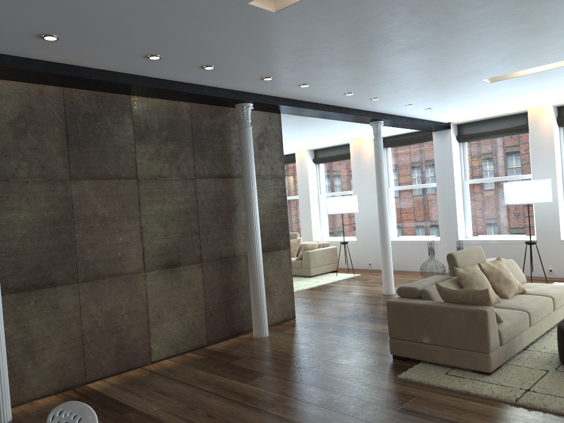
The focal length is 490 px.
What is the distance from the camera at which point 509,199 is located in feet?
25.8

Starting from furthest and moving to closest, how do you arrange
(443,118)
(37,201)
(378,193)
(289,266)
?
(443,118) → (378,193) → (289,266) → (37,201)

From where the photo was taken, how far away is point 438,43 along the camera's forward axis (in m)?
4.54

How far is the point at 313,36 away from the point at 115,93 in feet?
7.43

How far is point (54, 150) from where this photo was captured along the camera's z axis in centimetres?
465

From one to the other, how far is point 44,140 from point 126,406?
8.30ft

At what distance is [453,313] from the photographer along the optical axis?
4357 mm

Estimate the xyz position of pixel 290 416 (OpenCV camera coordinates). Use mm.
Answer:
(65, 1555, 3702)

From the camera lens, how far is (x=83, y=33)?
3.67 metres

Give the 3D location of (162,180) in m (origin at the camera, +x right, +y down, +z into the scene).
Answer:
(-1.34, -0.35, 5.47)

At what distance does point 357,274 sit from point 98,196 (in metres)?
6.75

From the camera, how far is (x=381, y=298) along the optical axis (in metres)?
7.86

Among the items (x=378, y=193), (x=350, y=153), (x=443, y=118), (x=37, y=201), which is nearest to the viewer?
(x=37, y=201)

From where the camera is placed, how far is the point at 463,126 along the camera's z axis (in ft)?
32.2

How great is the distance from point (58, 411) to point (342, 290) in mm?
7105

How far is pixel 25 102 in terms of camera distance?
448 cm

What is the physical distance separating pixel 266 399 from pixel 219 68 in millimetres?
3103

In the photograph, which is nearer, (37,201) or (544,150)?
(37,201)

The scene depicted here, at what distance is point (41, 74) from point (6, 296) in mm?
1969

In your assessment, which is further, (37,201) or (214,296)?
(214,296)

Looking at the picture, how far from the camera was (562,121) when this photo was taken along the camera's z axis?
8513 mm

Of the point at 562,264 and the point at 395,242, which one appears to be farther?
the point at 395,242

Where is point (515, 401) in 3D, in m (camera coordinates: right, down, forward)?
(1.74, 1.41, 3.64)
